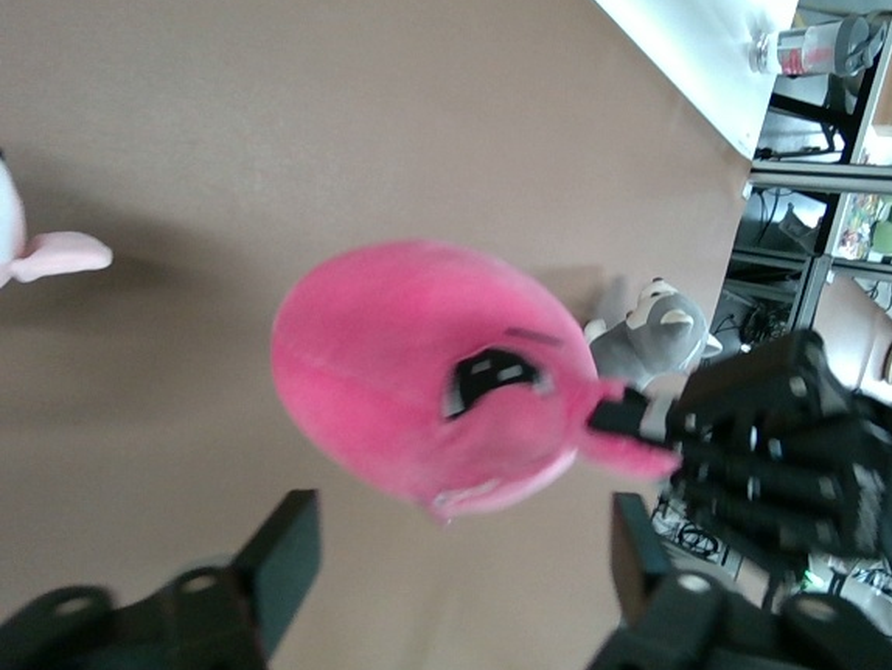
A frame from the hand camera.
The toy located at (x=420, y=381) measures 15 cm across.
